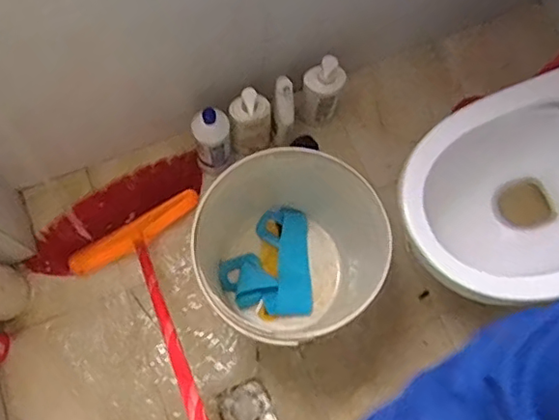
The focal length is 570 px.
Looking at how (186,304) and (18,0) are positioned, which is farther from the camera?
(186,304)

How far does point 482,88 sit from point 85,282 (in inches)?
40.24

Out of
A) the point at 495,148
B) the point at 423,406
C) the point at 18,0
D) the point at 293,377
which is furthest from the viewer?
the point at 293,377

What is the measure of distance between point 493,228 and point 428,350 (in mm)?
280

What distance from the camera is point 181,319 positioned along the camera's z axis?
3.949 feet

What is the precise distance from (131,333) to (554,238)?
0.85 metres

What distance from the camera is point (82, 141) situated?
1184 millimetres

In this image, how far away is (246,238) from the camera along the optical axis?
4.097ft

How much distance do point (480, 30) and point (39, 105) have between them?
0.98m

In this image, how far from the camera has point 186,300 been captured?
1217mm

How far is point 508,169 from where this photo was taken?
109.3 cm

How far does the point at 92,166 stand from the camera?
1230mm

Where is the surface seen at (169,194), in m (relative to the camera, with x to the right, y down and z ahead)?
(-0.251, -0.036, 1.268)

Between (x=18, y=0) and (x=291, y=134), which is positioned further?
(x=291, y=134)

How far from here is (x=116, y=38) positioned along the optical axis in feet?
3.51

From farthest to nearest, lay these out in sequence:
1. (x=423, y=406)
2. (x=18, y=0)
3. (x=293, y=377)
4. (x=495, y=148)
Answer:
(x=293, y=377) → (x=495, y=148) → (x=18, y=0) → (x=423, y=406)

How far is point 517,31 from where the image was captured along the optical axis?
1282 millimetres

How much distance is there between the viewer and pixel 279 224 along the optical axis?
126.2 centimetres

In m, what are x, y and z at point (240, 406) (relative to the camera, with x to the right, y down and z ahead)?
(-0.081, 0.394, 1.177)

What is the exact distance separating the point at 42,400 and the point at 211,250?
457mm

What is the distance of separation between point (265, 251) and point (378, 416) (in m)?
0.82

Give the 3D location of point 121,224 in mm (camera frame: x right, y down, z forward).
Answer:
(-344, 31, 1210)

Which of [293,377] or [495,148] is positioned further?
[293,377]
